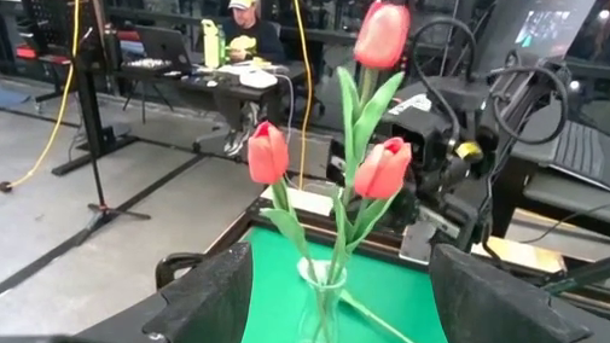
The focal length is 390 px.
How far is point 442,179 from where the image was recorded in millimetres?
401

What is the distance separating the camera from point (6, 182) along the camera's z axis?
232.7 cm

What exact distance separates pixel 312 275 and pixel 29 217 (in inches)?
87.44

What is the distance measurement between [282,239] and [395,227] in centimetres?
33.4

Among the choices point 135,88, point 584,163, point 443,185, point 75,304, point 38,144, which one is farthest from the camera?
point 135,88

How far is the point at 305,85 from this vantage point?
8.610 ft

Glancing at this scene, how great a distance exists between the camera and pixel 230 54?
99.90 inches

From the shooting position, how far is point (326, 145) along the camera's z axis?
306.0cm

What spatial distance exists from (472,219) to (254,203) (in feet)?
1.60

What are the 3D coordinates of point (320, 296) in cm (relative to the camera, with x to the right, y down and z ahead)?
(1.7, 13.2, 40.5)

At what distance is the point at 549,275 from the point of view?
2.012 feet

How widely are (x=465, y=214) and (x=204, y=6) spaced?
3.41 m

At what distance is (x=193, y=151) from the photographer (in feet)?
9.83

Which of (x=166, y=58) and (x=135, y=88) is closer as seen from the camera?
(x=166, y=58)

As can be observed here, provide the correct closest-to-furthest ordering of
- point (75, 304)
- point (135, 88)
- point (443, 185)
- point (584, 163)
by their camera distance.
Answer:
point (443, 185) → point (584, 163) → point (75, 304) → point (135, 88)

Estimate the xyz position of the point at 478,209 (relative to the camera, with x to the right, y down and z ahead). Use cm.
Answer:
(16.8, 3.7, 37.4)

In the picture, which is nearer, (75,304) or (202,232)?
(75,304)

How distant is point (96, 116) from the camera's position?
2.58 meters

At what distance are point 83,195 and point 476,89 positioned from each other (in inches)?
95.55

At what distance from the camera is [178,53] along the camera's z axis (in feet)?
7.21

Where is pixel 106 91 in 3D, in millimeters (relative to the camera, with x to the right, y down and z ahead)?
(-1920, -776, 3840)

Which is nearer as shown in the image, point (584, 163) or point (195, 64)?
point (584, 163)

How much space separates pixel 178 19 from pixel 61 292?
253.8 centimetres
